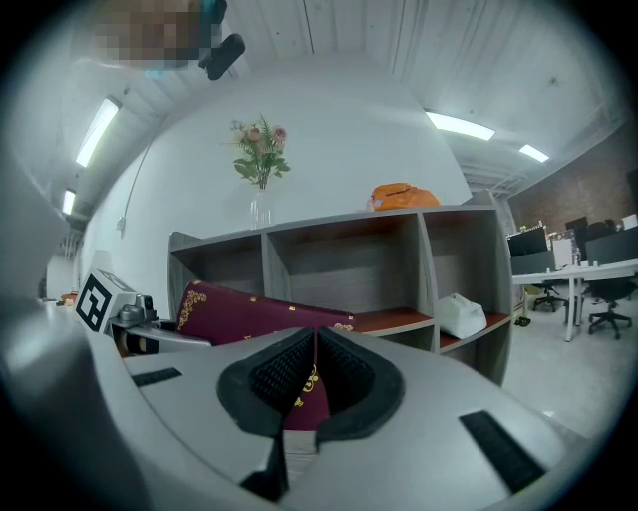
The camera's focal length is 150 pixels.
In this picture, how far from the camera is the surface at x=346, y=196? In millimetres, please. 418mm.
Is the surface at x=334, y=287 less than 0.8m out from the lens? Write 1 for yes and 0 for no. 1
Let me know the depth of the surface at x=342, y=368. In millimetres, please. 71mm.
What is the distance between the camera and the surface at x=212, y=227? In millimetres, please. 470mm.
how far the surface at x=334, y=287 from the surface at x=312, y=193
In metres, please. 0.282m.
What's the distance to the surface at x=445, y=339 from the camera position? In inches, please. 9.2in.
